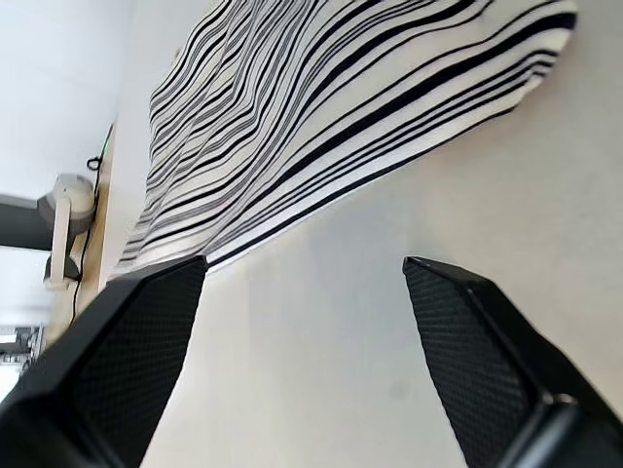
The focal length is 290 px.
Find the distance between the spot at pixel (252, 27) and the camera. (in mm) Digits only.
220
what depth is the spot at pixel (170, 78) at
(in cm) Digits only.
33.0
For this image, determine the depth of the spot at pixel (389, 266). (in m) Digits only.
0.114
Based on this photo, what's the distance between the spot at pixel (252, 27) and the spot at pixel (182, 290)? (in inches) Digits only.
8.8
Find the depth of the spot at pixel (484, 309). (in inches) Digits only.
2.4
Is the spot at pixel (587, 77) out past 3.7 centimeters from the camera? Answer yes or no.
yes
